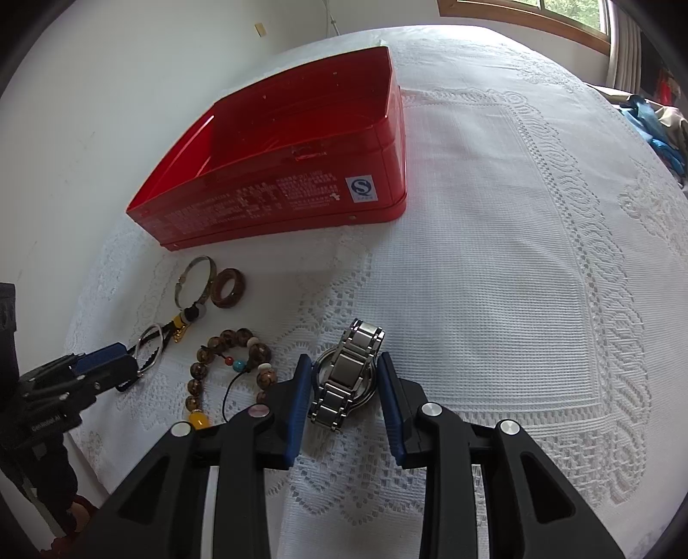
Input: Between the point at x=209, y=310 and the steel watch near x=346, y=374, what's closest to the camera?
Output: steel watch near x=346, y=374
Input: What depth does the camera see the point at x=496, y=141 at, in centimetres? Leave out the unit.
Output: 16.9
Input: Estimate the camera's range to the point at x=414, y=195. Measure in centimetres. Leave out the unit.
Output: 16.7
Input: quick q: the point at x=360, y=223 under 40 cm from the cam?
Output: Yes
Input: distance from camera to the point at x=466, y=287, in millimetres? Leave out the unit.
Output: 128
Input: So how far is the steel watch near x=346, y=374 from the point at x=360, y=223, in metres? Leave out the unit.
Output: 0.100
